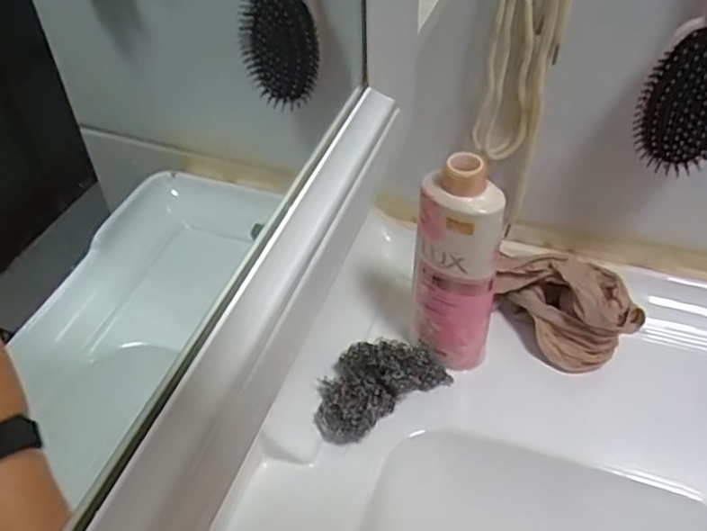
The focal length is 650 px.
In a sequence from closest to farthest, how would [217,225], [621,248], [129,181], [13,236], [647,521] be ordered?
1. [647,521]
2. [621,248]
3. [217,225]
4. [129,181]
5. [13,236]

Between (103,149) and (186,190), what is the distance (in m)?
0.14

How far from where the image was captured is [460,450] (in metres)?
0.52

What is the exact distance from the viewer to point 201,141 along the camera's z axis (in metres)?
0.70

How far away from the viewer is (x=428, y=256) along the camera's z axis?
49.3 cm

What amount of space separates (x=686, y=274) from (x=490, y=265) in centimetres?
24.2

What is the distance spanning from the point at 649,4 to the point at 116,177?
0.61 metres

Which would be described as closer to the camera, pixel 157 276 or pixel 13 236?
pixel 157 276

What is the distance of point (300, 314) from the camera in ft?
2.03

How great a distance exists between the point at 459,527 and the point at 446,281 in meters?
0.20

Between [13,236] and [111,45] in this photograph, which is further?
[13,236]

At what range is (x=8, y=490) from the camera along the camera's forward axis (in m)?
0.40

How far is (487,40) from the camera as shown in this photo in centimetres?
48.7

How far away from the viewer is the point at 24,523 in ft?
1.30

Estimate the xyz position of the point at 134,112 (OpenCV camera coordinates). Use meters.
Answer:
(-0.237, -0.165, 0.698)

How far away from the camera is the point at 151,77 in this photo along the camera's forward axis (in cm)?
65.7

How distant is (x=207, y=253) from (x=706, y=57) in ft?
1.54

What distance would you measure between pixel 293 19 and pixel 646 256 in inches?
15.11

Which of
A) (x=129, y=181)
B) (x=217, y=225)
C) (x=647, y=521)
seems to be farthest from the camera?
(x=129, y=181)

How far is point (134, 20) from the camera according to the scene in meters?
0.61

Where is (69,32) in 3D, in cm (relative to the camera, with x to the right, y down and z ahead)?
(-28.7, -23.5, 65.3)

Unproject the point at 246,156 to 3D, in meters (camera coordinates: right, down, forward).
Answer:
(-0.115, -0.117, 0.692)
